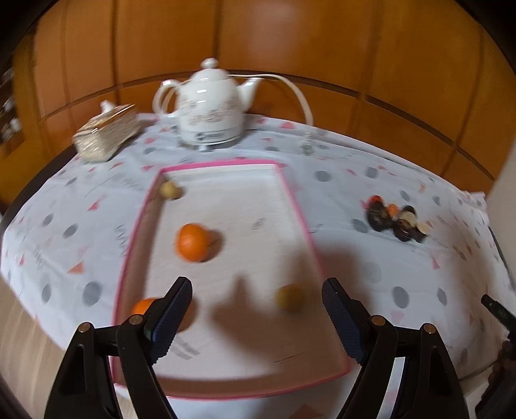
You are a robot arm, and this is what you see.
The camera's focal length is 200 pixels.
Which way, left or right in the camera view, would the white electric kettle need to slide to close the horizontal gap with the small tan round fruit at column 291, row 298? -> right
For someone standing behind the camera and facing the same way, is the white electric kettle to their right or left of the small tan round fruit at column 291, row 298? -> left
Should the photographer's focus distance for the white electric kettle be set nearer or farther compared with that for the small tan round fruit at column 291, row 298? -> farther
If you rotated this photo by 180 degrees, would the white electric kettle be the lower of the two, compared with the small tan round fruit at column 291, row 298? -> yes
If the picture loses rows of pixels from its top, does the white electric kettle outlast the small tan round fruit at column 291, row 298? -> no
